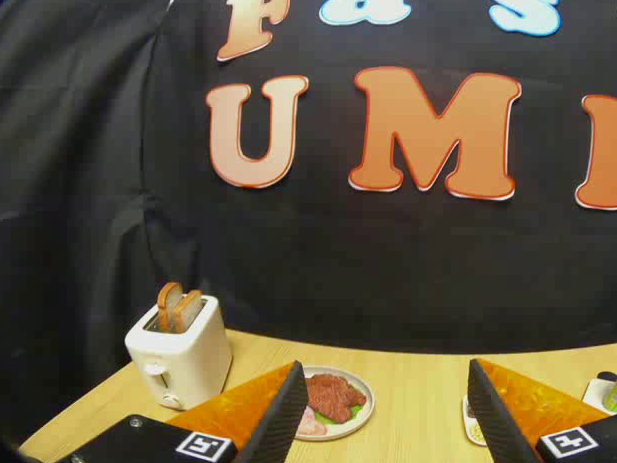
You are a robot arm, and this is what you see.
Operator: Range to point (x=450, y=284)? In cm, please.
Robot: About 67.4 cm.
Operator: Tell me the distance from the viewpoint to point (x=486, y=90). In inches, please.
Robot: Looks like 21.8 in.
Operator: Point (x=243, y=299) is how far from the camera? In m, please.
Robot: About 0.900 m from the camera.
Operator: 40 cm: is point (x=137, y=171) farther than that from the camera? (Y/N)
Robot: Y
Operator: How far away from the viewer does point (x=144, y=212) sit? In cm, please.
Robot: Point (x=144, y=212) sits about 88.7 cm away.
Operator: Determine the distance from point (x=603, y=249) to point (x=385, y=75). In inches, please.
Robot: approx 26.8 in
